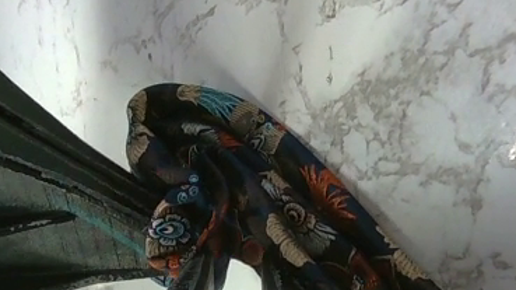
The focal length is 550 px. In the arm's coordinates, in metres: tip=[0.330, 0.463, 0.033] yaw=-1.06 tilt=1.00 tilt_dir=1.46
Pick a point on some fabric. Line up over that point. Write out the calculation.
Fabric: at (251, 196)
Spot straight below the gripper: (238, 267)
Error right in the image ≈ 0.003 m
Error up in the image ≈ 0.021 m
Image right, in the arm's axes = (cos(yaw), sin(yaw)) = (cos(-1.06), sin(-1.06)) = (0.489, -0.872)
Image up, in the arm's axes = (-sin(yaw), cos(yaw)) = (0.872, 0.489)
Move = error right · image right + error up · image up = 0.003 · (0.489, -0.872) + 0.021 · (0.872, 0.489) = (0.020, 0.008) m
New position = tip + move = (0.330, 0.463) + (0.020, 0.008) = (0.350, 0.471) m
Length of the move = √(0.020² + 0.008²) = 0.022 m
Lined up already (within 0.02 m)? 0.022 ≥ 0.02, so no
